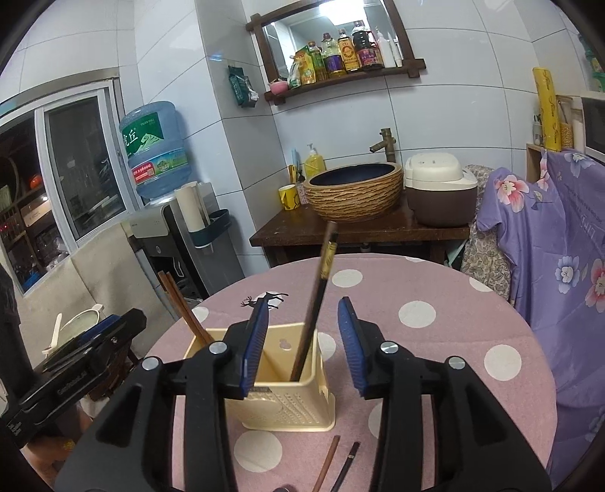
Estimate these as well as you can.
Need depth of the bench at [434, 287] from the camera. Measure in metres. Answer in a sentence. Its depth is about 0.41 meters.
Next: the surface at [386, 334] or the surface at [134, 263], which is closer to the camera? Answer in a sentence. The surface at [386, 334] is closer to the camera.
Which is farther from the spot the photo was taken from, the surface at [399, 374] or the surface at [110, 241]? Tell me briefly. Farther: the surface at [110, 241]
Of the surface at [261, 311] and the surface at [164, 171], which has the smaller depth? Tell me briefly. Going with the surface at [261, 311].
